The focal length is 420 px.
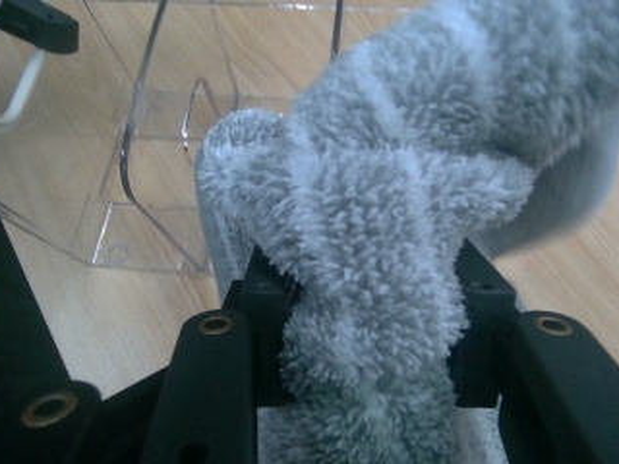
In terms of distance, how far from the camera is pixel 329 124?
84 mm

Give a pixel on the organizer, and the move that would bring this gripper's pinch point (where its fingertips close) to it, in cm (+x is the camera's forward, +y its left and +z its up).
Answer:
(153, 124), offset (20.7, 12.9, 8.7)

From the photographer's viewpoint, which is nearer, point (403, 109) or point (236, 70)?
point (403, 109)

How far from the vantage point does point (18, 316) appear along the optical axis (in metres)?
0.352

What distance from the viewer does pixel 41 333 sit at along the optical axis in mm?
350

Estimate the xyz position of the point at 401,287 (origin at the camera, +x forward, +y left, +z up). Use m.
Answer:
(0.075, -0.017, -0.010)

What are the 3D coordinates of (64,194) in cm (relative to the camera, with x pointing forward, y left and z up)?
(30.1, 17.3, 2.7)

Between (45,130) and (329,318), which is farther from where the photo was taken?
(45,130)

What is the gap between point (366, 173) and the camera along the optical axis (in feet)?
0.264

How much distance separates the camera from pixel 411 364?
7.6 cm

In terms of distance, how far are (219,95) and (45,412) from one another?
0.990 ft

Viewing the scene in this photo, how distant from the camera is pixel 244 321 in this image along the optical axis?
0.244 feet

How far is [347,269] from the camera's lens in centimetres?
7.6

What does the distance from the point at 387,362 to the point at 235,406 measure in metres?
0.032

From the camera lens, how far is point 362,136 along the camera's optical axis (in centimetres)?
8.4

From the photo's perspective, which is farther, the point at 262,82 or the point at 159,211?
the point at 262,82

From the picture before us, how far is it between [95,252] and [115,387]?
0.089m

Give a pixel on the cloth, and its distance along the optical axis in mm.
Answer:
[395, 174], 79 mm

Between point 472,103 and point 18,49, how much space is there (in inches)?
16.08
